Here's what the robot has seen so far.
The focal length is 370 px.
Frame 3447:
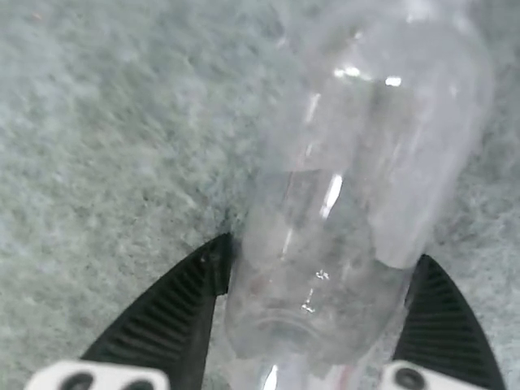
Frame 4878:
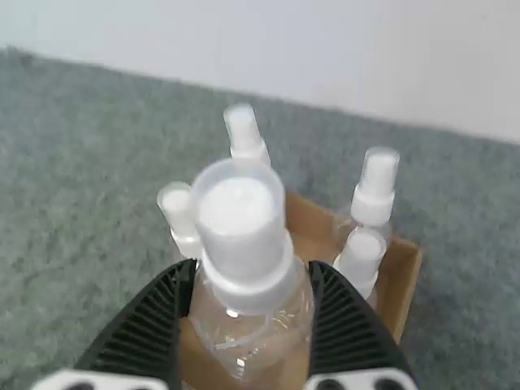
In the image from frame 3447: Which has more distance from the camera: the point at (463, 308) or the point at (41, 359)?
The point at (41, 359).
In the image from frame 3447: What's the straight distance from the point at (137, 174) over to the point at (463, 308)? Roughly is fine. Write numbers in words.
Ten centimetres.
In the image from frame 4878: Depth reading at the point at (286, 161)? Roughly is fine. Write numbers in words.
Forty-nine centimetres.
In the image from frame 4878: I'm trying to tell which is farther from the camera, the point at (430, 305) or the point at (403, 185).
The point at (403, 185).
